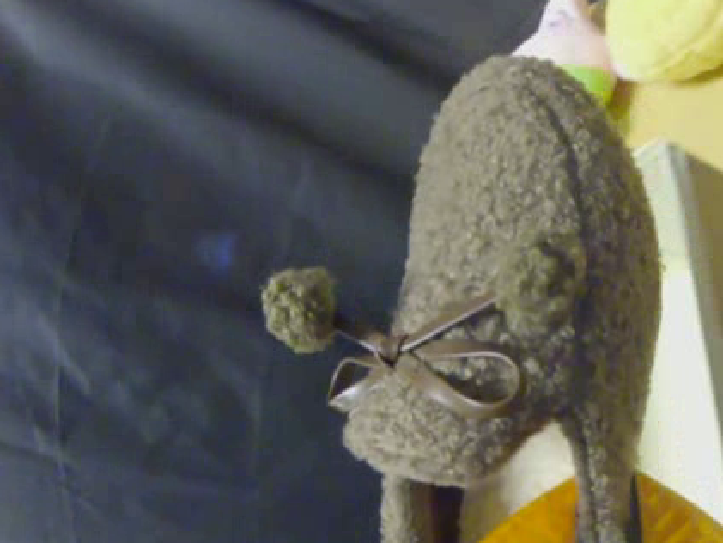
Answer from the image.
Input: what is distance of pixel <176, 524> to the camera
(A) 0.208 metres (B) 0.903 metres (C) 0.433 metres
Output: (B) 0.903 metres
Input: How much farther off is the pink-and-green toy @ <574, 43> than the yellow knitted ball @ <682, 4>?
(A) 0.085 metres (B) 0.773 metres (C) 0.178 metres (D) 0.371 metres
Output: (C) 0.178 metres
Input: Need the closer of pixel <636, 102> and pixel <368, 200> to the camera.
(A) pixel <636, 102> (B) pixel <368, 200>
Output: (A) pixel <636, 102>
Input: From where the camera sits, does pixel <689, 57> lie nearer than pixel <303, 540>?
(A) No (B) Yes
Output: (B) Yes
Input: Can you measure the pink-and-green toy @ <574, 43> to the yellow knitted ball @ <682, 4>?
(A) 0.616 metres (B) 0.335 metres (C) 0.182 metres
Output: (C) 0.182 metres
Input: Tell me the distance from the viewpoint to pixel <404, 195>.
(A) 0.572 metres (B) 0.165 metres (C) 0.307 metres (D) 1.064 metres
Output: (D) 1.064 metres
